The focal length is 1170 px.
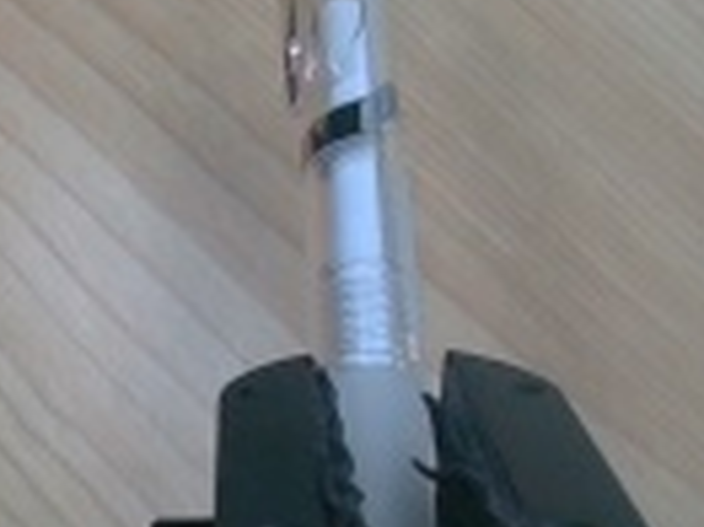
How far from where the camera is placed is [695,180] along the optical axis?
0.196 metres

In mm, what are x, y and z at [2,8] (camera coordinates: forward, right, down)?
(212, -63, -46)

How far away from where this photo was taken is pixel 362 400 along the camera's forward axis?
9.2 centimetres

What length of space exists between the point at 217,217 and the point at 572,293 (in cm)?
5.7

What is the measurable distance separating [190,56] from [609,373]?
0.296 ft

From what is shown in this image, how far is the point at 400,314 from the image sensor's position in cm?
9.8

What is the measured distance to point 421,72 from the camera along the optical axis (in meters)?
0.207

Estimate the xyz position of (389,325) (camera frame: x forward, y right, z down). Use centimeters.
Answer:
(9.6, 0.3, 0.5)

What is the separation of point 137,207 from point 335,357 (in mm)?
101

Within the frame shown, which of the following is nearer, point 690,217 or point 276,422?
point 276,422

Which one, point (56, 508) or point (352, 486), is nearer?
point (352, 486)

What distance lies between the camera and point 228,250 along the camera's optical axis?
18.5 centimetres

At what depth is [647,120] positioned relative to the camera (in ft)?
0.664

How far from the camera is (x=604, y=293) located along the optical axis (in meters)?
0.183

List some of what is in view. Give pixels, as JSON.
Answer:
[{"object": "clear plastic pen", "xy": [341, 169]}]

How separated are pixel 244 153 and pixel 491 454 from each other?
4.67 inches

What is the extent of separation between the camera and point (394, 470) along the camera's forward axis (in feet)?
0.295
